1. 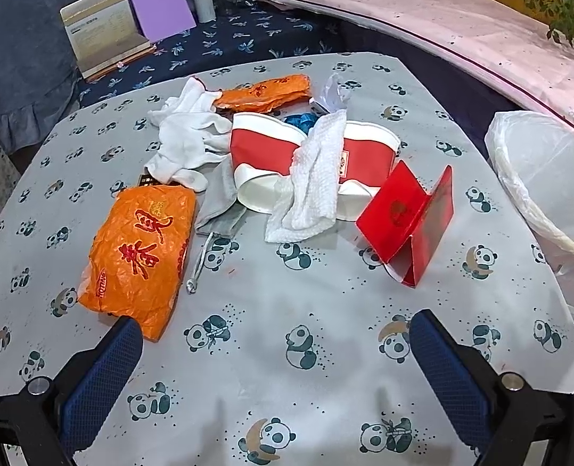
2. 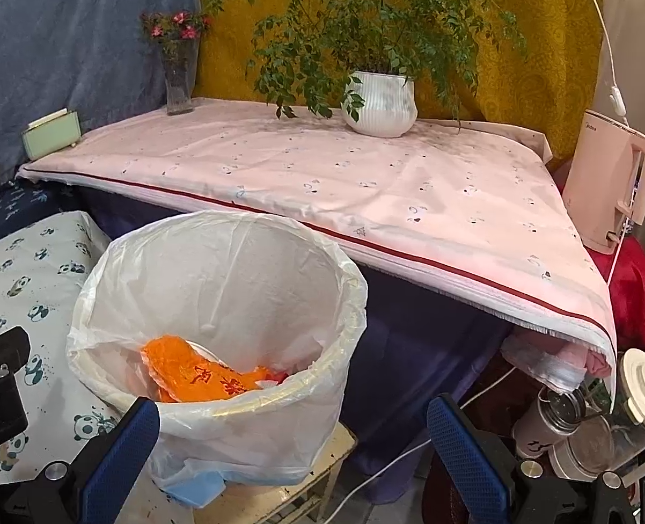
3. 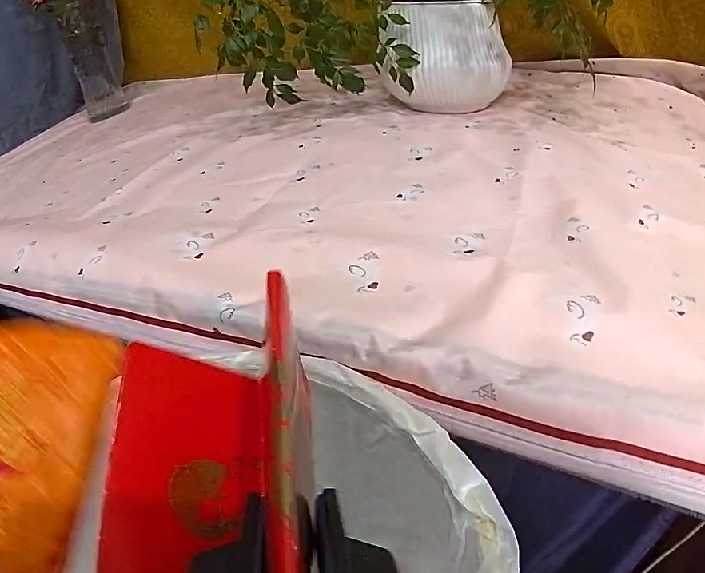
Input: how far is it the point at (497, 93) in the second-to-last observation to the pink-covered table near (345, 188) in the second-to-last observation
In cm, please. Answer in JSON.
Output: {"estimate_cm": 61.5}
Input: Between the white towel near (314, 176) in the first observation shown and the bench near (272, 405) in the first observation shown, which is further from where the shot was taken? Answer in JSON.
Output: {"estimate": "white towel"}
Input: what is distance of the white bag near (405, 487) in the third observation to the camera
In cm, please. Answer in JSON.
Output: {"estimate_cm": 24.1}
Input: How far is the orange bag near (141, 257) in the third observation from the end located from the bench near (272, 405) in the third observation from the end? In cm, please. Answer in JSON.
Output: {"estimate_cm": 15.6}
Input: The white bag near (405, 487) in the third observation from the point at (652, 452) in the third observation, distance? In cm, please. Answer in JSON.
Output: {"estimate_cm": 12.7}
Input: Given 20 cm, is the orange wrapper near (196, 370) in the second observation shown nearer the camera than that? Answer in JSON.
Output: {"estimate": false}
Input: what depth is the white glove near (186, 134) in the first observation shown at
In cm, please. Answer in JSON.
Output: {"estimate_cm": 34.2}
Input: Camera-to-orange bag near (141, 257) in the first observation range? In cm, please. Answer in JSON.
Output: {"estimate_cm": 25.3}
